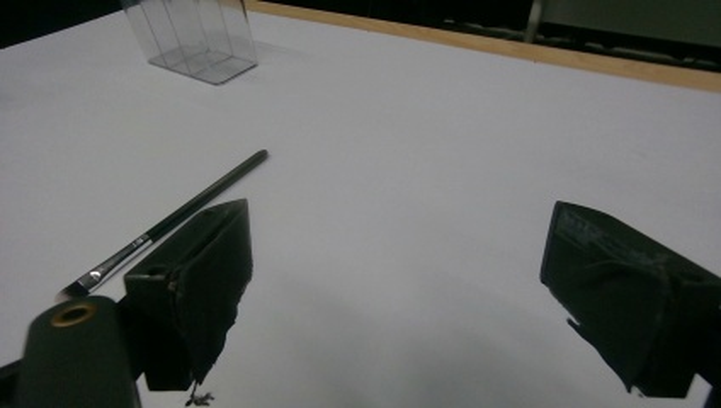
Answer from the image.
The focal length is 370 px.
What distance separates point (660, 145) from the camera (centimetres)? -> Roughly 27.1 centimetres
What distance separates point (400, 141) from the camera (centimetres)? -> Roughly 28.9 centimetres
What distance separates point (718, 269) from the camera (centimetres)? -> Roughly 19.2 centimetres
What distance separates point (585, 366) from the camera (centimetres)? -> Roughly 16.1 centimetres
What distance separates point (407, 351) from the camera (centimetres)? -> Roughly 17.0 centimetres
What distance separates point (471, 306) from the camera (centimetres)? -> Roughly 18.5 centimetres
